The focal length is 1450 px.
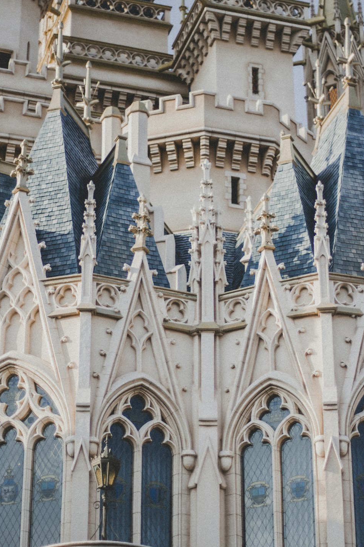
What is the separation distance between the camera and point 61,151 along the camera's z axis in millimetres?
32907

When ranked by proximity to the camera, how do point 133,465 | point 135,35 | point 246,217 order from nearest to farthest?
point 133,465 < point 246,217 < point 135,35

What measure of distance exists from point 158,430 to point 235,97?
48.9 feet

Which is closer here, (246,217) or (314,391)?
(314,391)

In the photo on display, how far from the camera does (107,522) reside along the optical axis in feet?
86.5

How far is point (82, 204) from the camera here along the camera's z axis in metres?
31.9

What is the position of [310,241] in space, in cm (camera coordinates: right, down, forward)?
(270, -67, 3041)

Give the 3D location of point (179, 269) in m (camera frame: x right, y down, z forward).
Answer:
(-0.04, -0.08, 30.75)

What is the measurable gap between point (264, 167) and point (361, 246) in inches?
408

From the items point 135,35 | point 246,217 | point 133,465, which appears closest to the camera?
point 133,465

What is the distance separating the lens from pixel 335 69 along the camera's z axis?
56.8 m

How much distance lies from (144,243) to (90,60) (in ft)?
53.4

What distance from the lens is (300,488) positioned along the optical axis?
89.8 ft

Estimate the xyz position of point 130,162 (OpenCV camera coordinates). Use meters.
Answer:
(-1.21, -2.62, 34.41)

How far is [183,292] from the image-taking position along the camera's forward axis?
2962 cm

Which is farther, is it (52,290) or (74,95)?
(74,95)

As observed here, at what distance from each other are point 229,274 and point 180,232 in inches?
162

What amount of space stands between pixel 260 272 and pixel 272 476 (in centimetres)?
425

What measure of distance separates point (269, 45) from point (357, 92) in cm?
1187

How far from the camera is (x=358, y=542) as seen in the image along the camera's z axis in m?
26.9

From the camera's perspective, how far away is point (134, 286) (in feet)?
95.8

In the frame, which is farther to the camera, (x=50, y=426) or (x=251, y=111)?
(x=251, y=111)

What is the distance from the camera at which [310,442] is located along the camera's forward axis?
27.7 m
